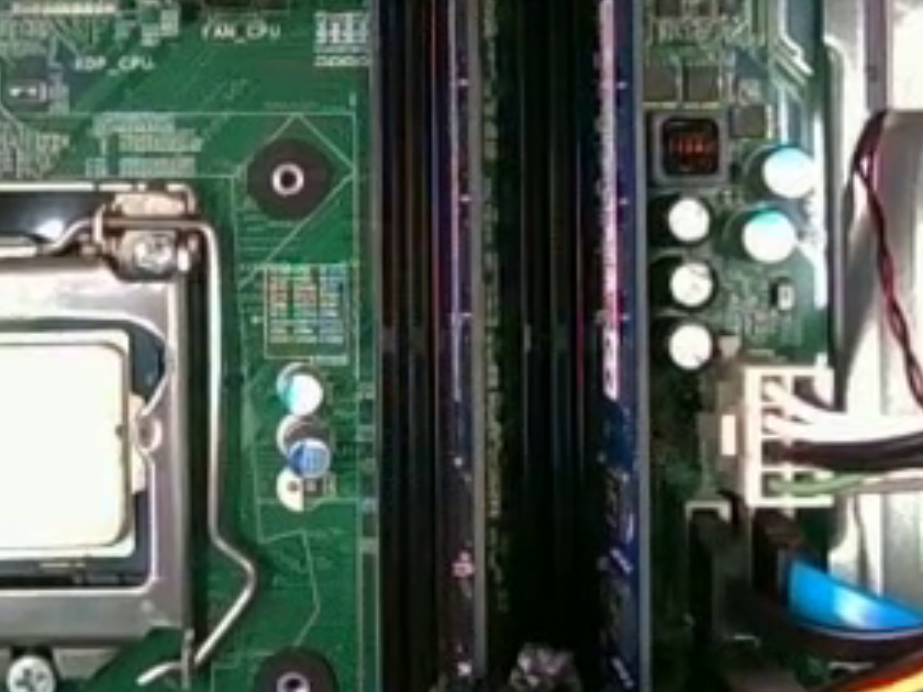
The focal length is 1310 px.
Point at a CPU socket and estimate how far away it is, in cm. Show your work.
Location: (41, 383)
Edge pixels: (36, 189), (36, 647)
Size in the image = 647 - 189 = 458 px
Real size ~ 6.6 cm
Distance from the camera = focal length * real size / size in the image = 1310 * 6.6 / 458 = 18.9 cm
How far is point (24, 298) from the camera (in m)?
0.187
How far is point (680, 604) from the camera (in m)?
0.189
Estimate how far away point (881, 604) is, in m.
0.162
